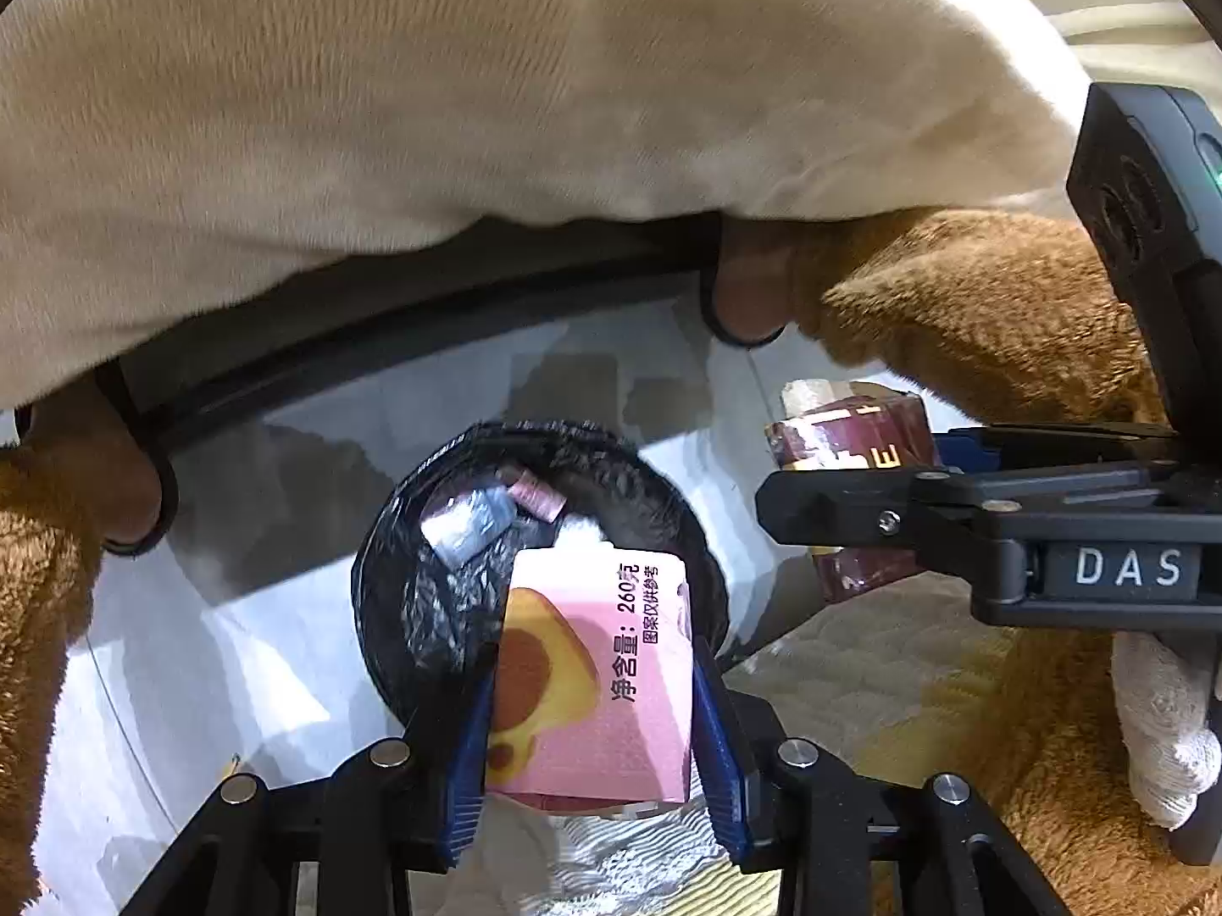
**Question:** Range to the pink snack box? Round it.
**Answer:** around 10cm

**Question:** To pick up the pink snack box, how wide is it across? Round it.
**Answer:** around 4cm

